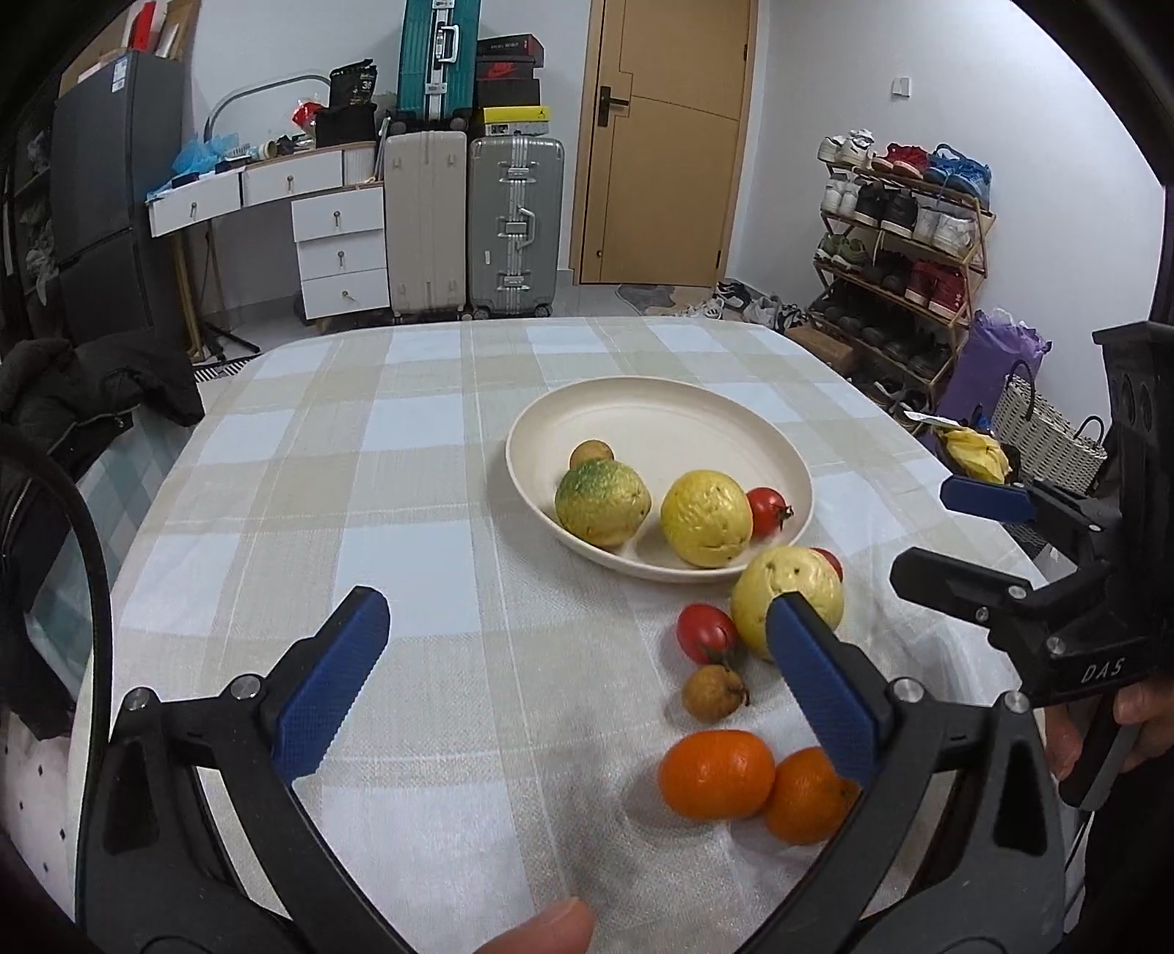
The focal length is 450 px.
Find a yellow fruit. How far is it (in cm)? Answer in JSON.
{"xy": [706, 521], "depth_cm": 20.9}
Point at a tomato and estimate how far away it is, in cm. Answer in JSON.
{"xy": [706, 634], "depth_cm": 17.6}
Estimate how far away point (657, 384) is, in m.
0.352
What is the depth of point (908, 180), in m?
0.920
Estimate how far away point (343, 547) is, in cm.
22.6
